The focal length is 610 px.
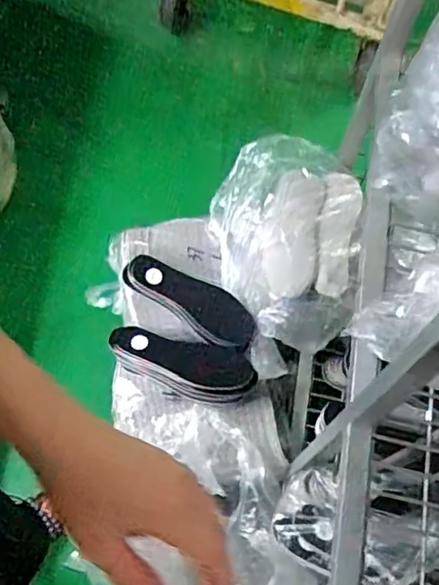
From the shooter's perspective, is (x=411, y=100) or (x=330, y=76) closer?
(x=411, y=100)

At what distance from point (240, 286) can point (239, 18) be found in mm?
829

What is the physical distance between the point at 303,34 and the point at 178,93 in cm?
34.3

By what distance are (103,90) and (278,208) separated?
1.005 metres

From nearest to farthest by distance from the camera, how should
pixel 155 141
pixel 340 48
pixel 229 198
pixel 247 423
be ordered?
pixel 247 423
pixel 229 198
pixel 340 48
pixel 155 141

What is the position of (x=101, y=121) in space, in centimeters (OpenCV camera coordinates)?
(-34.8, -49.3, 183.2)

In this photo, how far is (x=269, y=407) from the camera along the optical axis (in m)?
0.964

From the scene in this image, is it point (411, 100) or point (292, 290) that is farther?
point (292, 290)

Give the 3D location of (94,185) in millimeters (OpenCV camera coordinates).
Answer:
(-385, -325, 1899)

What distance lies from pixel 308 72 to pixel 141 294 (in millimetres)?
895

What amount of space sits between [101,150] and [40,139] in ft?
0.676

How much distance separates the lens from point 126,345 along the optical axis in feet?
3.328

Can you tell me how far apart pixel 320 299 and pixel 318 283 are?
0.028 metres

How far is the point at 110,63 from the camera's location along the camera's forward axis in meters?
1.756

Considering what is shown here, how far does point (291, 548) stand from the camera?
76.1 cm

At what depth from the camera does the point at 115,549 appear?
29.8cm

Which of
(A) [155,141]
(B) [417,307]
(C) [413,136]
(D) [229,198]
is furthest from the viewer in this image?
(A) [155,141]

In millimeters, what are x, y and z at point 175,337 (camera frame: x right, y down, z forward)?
(-77, 79, 1054)

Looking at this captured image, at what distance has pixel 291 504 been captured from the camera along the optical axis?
795 mm

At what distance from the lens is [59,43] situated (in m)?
1.737

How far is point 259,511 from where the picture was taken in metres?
0.891

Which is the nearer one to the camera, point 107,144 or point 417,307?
point 417,307

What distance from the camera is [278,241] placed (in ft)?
3.145
